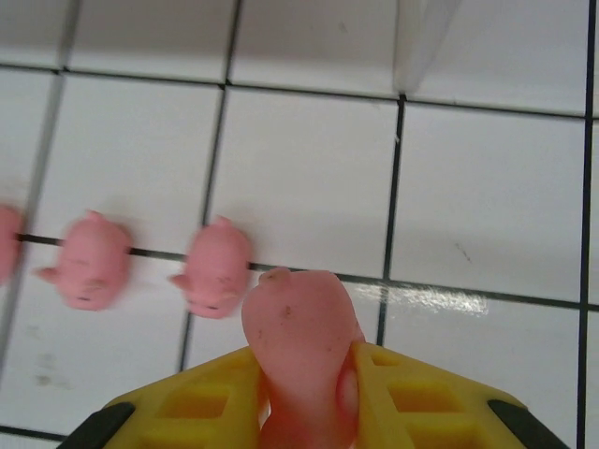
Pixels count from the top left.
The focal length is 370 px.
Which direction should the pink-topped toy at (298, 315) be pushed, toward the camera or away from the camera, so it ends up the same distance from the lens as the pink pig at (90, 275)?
away from the camera
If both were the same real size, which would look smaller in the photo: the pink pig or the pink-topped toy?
the pink pig
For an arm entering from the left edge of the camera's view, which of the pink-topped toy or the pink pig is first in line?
the pink pig
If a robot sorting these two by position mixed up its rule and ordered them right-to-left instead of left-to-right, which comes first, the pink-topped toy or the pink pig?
the pink-topped toy
